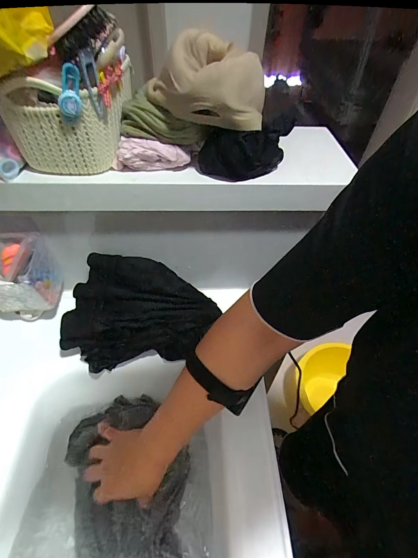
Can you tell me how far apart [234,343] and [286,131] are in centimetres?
29.1

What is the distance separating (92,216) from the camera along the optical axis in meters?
0.421

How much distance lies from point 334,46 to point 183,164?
0.698ft

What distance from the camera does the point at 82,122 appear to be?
33.8 centimetres

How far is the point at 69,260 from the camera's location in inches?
19.64

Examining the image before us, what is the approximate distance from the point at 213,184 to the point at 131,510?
1.501 ft

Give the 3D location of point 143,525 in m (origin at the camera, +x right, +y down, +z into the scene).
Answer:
(-0.087, 0.331, 0.397)

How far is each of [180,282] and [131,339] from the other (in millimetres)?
118

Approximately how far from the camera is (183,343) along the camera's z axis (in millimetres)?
479

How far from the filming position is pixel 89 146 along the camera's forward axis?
361 millimetres

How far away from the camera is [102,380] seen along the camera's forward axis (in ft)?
1.641

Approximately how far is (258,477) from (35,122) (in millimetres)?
504

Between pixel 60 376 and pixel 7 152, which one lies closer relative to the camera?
pixel 7 152

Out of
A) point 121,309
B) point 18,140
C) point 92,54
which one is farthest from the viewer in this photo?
point 121,309

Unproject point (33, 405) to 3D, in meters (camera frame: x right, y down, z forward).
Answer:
(-0.273, 0.196, 0.459)

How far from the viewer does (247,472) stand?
1.270 feet

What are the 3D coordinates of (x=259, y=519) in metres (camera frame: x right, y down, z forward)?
(0.061, 0.288, 0.356)

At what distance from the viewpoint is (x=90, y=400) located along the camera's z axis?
0.500 m

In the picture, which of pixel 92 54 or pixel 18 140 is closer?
pixel 92 54

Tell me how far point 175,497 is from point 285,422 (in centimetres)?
88.1

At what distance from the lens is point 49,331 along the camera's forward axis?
0.518m

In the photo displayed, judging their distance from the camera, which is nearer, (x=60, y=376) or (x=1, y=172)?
(x=1, y=172)

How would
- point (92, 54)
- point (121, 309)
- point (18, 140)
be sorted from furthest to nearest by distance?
point (121, 309)
point (18, 140)
point (92, 54)
